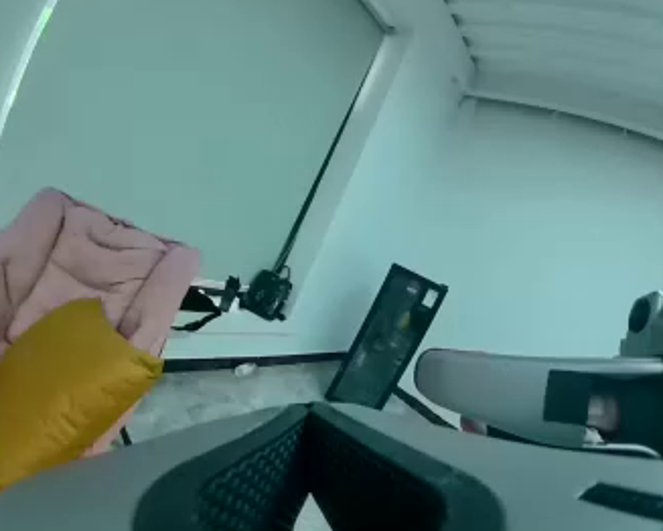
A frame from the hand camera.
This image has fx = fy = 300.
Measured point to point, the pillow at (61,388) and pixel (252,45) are 5.3 feet apart.
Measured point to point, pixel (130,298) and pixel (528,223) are 8.1 feet apart.
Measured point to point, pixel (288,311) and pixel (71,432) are 5.5 feet apart.
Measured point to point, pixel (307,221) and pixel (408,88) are 3.8 feet apart.
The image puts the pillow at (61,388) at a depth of 1.2 feet.
